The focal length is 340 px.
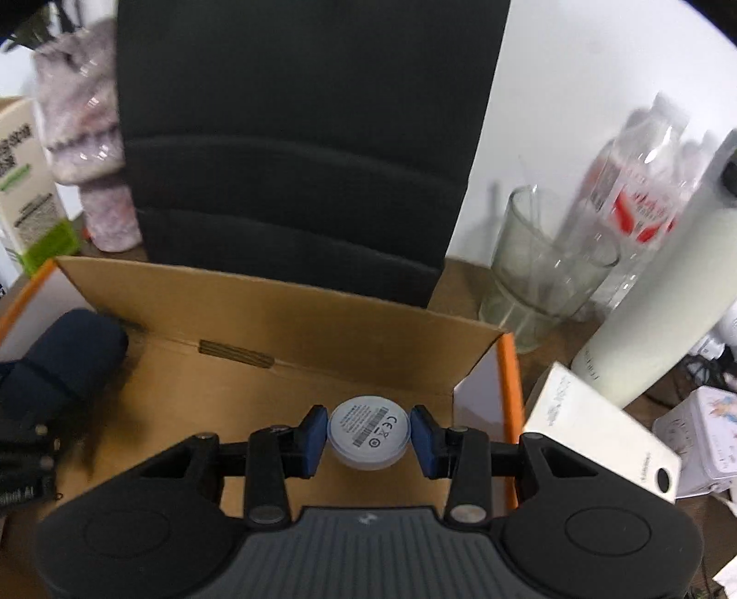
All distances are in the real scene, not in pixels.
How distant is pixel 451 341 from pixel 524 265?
0.074m

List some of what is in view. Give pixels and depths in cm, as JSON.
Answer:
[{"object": "white puck", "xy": [369, 431], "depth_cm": 13.1}]

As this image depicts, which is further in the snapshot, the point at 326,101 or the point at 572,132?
the point at 572,132

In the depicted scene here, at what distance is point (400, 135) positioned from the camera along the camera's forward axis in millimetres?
150

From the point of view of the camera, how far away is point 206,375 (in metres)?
0.209

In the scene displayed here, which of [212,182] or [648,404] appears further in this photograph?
[648,404]

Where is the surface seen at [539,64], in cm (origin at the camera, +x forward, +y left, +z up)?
(17.2, -12.4, 19.8)

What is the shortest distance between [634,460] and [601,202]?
0.635ft

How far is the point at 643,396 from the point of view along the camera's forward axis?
0.237 meters

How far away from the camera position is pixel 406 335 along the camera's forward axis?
7.24 inches

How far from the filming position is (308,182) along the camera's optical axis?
0.185 meters

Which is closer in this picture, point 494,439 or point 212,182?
point 494,439

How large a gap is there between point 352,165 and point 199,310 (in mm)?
125

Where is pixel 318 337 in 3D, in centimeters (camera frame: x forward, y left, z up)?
(19.6, 3.0, -0.3)

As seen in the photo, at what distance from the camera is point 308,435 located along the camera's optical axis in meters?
0.103

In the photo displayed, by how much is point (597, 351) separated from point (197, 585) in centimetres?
26.0

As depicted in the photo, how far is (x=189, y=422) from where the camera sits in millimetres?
189

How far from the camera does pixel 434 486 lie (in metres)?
0.181
